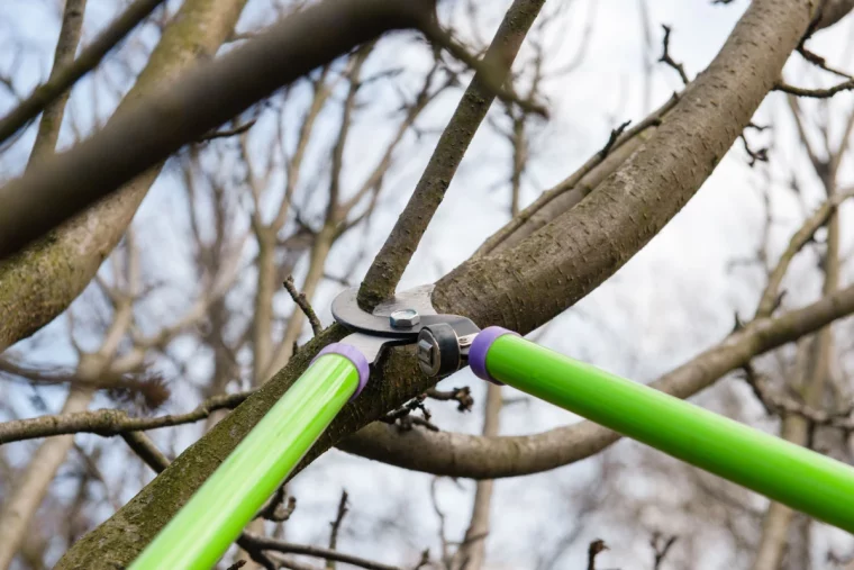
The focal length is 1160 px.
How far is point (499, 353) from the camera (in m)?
0.692
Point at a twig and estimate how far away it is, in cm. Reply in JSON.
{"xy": [484, 72], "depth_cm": 49.8}
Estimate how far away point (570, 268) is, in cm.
80.5
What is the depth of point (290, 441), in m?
0.625
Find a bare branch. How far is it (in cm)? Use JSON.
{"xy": [303, 305], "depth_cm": 83.7}
